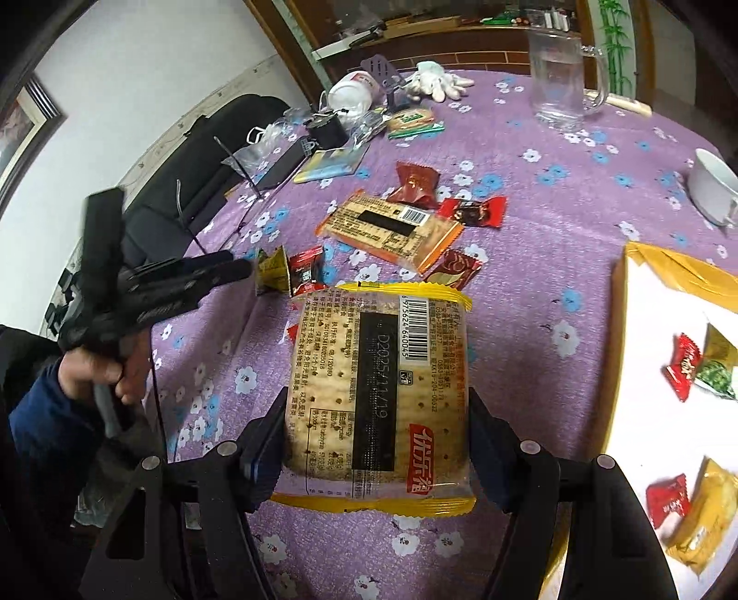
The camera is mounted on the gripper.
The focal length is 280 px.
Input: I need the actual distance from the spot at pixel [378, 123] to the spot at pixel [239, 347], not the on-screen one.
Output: About 36.4 centimeters.
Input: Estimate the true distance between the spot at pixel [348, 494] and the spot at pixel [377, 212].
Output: About 23.6 centimeters.
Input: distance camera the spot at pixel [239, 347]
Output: About 26.9 centimeters.
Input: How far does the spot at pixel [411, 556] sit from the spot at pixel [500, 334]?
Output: About 16.3 centimeters.
